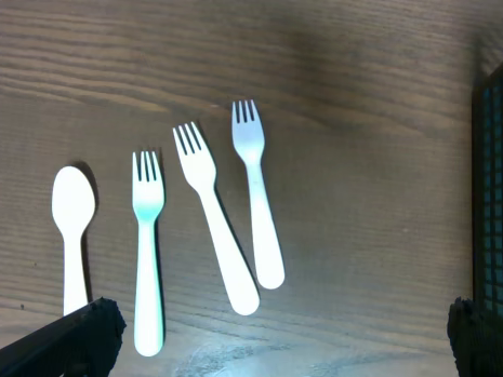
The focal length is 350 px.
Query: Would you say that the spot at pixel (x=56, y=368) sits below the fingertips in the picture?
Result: Yes.
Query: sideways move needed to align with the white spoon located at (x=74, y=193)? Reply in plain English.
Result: For the white spoon located at (x=74, y=193): 16.9 cm to the left.
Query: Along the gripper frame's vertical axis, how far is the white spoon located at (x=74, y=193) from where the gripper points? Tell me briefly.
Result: Move the gripper 5.2 cm down.
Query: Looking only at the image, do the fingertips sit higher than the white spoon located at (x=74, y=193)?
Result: No.
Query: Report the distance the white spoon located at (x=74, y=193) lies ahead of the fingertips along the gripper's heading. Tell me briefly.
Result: 18.3 cm forward.
